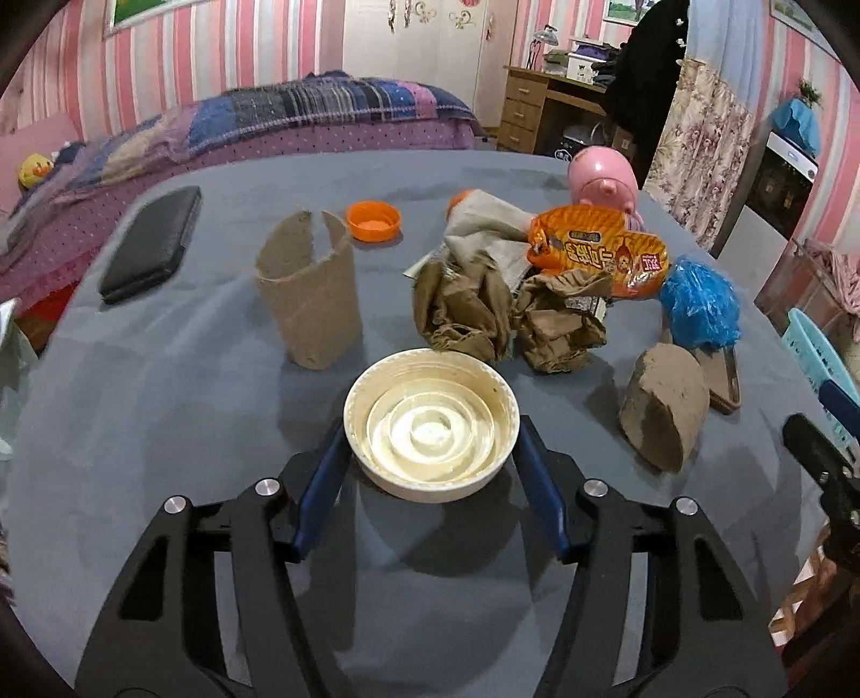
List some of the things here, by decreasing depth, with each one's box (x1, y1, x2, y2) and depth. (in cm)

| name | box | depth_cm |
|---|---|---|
| brown cardboard piece | [612, 127, 636, 161] | 142.8 |
| pink piggy bank | [568, 146, 643, 226] | 25.8 |
| orange bottle cap | [346, 201, 402, 243] | 23.9 |
| orange snack wrapper | [527, 205, 669, 299] | 21.0 |
| crumpled brown paper | [512, 270, 612, 373] | 15.0 |
| blue plastic bag | [661, 256, 740, 349] | 14.7 |
| crumpled brown paper | [413, 253, 512, 362] | 13.4 |
| brown cardboard piece | [256, 211, 362, 370] | 13.1 |
| brown cardboard piece | [620, 344, 710, 472] | 11.4 |

